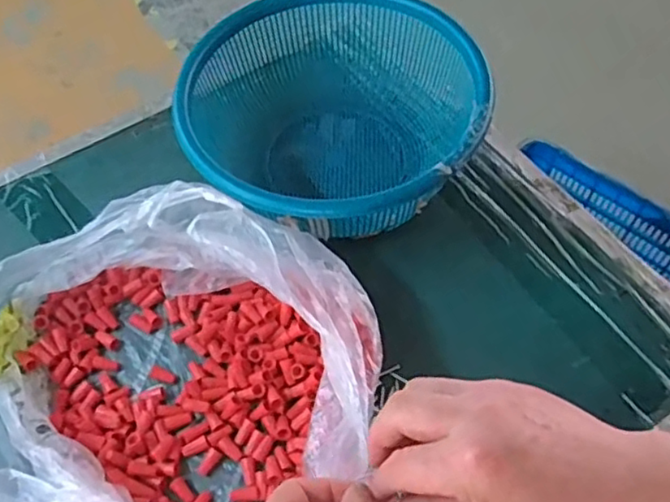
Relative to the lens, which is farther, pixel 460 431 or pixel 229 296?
pixel 229 296

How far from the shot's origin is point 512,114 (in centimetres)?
186.0

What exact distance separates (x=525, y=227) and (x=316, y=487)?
38.2 cm

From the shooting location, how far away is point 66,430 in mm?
500

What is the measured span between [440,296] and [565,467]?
31.1 cm

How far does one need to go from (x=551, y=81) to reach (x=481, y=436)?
5.331 ft

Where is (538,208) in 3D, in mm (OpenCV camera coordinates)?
(204, -42, 648)

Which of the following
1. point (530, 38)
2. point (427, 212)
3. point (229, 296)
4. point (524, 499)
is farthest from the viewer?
point (530, 38)

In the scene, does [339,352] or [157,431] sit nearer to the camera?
[339,352]

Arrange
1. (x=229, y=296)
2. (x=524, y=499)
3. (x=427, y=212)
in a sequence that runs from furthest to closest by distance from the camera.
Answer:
(x=427, y=212) → (x=229, y=296) → (x=524, y=499)

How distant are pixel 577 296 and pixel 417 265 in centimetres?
15.0

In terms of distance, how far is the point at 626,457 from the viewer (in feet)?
0.979

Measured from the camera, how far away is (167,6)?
7.100ft

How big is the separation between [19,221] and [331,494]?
47.6 centimetres

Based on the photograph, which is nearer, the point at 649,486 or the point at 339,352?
the point at 649,486

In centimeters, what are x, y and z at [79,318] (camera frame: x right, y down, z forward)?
(-23.4, 6.2, 57.9)

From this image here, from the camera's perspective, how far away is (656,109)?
167.8cm

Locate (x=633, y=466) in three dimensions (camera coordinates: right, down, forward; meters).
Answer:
(0.140, 0.101, 0.294)

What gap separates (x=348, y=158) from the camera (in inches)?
27.06

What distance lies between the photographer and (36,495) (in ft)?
1.447

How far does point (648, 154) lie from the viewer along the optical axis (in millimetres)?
1760

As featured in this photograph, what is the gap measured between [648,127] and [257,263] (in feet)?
5.036

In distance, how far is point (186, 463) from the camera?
51.2 cm
